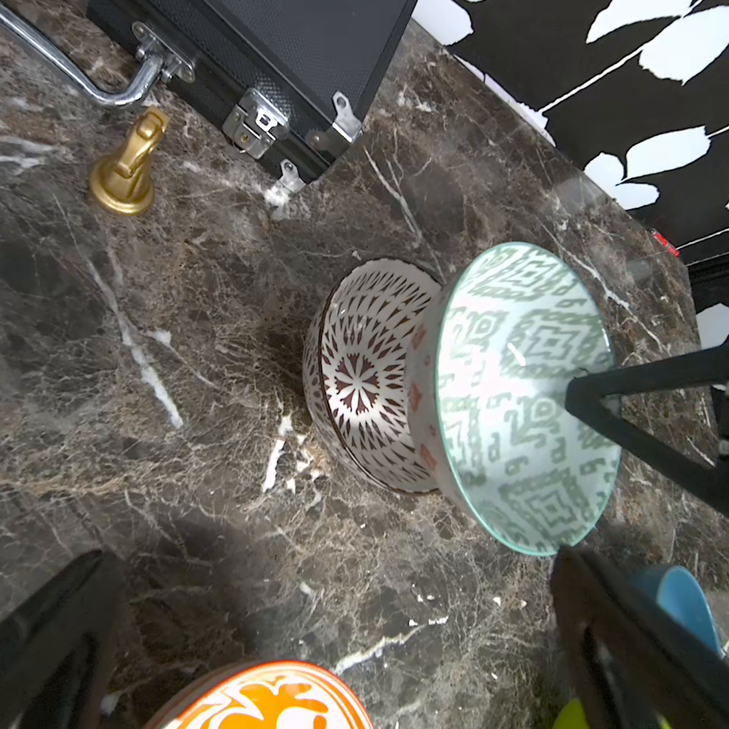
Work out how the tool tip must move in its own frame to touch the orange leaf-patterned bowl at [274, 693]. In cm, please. Left: 2.2 cm, down: 10.0 cm, forward: 2.5 cm
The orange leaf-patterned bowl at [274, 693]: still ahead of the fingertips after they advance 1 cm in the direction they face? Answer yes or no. Yes
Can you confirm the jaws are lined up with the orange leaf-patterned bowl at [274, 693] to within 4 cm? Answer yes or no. No
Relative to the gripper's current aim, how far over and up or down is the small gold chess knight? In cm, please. Left: 9.7 cm, up: 4.3 cm
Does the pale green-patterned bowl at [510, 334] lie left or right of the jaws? Right
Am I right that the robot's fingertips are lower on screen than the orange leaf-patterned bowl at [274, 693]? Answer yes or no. No
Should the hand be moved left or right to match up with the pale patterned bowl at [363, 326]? Right
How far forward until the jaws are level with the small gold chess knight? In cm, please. 14.5 cm
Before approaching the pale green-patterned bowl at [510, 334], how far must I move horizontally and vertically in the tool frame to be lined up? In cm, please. Right: 9.1 cm, down: 2.6 cm
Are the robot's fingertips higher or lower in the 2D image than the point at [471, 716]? Higher
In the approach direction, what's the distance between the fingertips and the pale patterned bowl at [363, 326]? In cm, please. 11.3 cm
